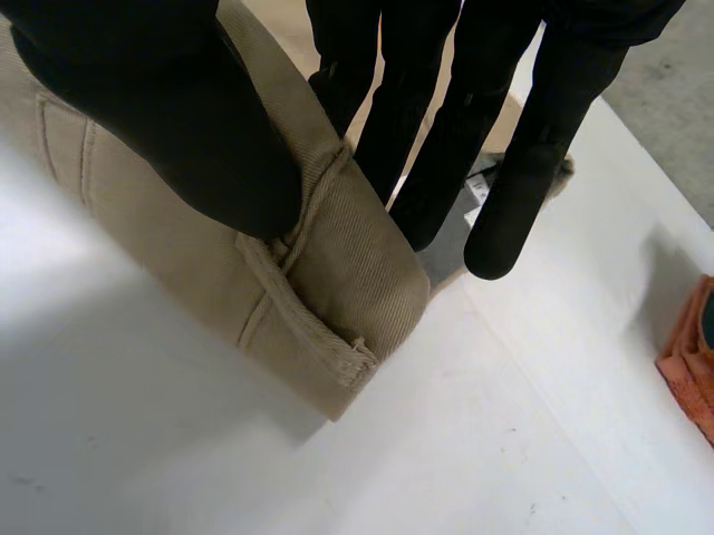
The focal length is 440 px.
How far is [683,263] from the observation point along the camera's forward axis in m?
0.46

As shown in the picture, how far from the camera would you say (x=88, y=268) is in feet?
0.49

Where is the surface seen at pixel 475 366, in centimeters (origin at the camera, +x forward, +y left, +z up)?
(22.3, -6.2, -5.2)

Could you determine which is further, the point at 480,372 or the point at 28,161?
the point at 480,372

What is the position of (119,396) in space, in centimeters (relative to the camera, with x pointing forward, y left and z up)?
(13.6, 7.3, -4.1)

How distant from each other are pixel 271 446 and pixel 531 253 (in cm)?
22.6

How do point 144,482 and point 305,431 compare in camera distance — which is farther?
point 305,431

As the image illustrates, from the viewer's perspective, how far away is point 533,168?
0.403 feet

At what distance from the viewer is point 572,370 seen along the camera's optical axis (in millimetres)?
265

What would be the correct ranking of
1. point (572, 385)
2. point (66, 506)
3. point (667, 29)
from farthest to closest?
1. point (667, 29)
2. point (572, 385)
3. point (66, 506)

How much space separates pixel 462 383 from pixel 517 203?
0.383ft

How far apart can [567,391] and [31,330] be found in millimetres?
257

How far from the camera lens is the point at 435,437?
0.621 ft

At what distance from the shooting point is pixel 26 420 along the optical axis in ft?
0.40

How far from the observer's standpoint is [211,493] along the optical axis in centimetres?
13.6

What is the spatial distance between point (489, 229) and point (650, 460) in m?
0.23

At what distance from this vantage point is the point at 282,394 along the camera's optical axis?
0.536 ft
